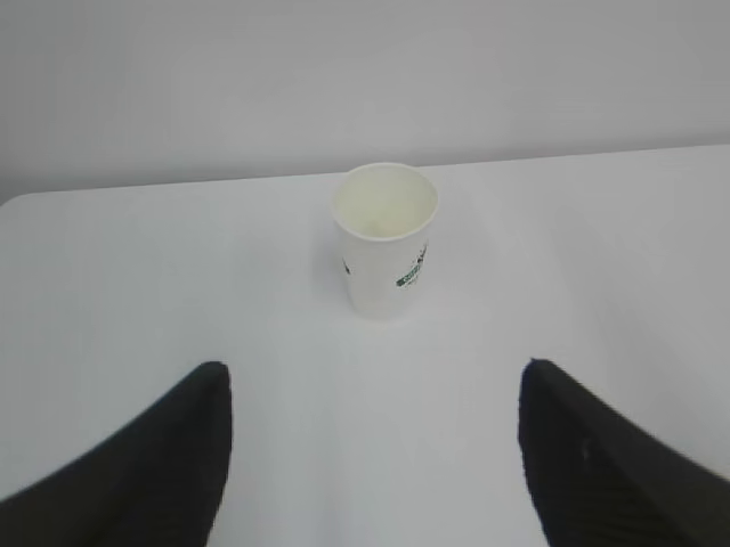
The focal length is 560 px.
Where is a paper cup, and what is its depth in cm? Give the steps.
Pixel: (386, 202)
Opposite edges: (363, 315), (393, 163)
Span in the image = sqrt((393 - 363)**2 + (315 - 163)**2) = 155 px
Real span ~ 13.3 cm
Depth = focal length * real span / span in the image = 560 * 13.3 / 155 = 48.1 cm
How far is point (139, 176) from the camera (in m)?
0.64
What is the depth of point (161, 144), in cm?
61.2
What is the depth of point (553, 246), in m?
0.55
